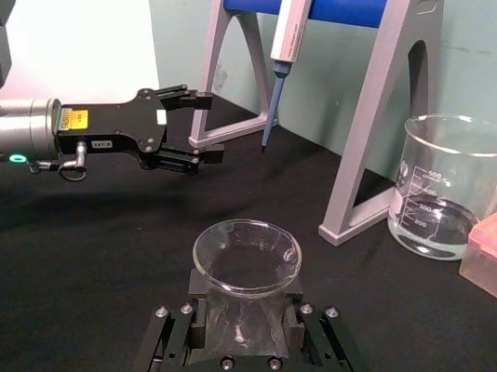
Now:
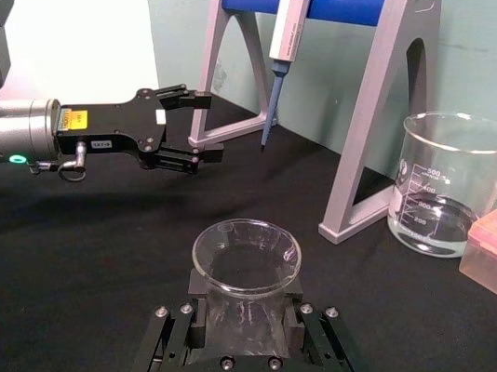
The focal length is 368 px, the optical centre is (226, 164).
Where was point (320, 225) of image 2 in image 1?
[320, 226]
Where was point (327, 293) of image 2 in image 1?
[327, 294]
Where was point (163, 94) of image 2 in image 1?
[164, 94]
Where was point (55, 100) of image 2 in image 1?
[56, 100]
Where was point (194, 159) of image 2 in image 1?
[195, 160]
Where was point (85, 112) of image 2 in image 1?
[85, 112]
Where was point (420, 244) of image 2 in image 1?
[420, 246]
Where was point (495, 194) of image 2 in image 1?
[496, 197]
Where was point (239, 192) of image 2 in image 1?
[239, 192]
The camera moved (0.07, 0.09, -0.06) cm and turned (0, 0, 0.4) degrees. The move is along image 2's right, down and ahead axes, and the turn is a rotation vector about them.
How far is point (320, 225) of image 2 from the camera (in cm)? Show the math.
Match in image 1: (320, 226)
Lens distortion: small
Corrected for the turn = (320, 226) rotated by (0, 0, -0.4) degrees = (320, 225)
Disparity in x = 320 - 320 = 0 px, too small to triangulate
Depth: about 38.3 cm
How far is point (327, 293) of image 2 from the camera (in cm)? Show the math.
Match in image 1: (327, 294)
Lens distortion: small
Corrected for the turn = (327, 294) rotated by (0, 0, -0.4) degrees = (328, 293)
Disparity in x = 328 - 327 = 1 px, too small to triangulate
Depth: about 31.7 cm
